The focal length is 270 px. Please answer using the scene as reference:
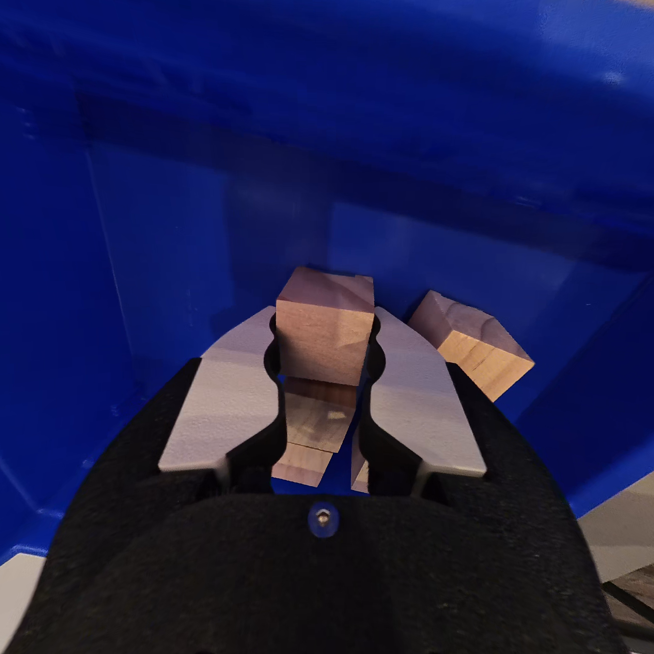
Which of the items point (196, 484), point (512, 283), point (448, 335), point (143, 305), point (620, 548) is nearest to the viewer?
point (196, 484)

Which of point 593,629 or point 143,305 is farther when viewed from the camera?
point 143,305

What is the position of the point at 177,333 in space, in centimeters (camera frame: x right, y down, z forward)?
(-9.3, 0.4, 17.1)

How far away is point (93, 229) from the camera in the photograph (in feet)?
0.443

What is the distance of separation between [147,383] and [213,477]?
170 millimetres

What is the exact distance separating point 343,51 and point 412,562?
2.85 inches

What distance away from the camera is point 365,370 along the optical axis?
173 millimetres

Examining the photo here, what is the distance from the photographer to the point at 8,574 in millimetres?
1653

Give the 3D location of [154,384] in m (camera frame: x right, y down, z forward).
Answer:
(-0.124, 0.041, 0.197)

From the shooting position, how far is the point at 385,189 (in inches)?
4.63

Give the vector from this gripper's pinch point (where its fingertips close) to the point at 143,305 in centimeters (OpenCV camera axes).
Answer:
(-10.8, -0.5, 1.8)

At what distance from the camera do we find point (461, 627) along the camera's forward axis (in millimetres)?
38

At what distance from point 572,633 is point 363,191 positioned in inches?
5.17

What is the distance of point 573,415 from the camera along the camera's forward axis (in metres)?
0.147

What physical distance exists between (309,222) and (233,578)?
4.84 inches

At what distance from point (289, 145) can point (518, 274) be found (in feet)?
0.391

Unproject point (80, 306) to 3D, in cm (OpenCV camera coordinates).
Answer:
(-12.5, -1.0, 13.9)

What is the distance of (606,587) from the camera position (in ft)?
4.860

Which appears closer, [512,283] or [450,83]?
[450,83]

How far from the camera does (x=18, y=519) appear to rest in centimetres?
13.4

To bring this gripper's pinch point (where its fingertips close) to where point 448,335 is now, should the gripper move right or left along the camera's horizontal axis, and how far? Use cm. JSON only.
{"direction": "right", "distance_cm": 4.9}

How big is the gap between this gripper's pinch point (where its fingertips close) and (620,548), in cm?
37.0

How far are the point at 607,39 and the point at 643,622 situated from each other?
3328mm

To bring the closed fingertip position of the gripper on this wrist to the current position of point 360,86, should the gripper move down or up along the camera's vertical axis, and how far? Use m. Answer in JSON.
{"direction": "up", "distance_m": 0.027}

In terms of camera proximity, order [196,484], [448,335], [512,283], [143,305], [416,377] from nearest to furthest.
[196,484]
[416,377]
[448,335]
[512,283]
[143,305]

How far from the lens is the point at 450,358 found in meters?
0.113

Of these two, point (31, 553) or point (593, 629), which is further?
point (31, 553)
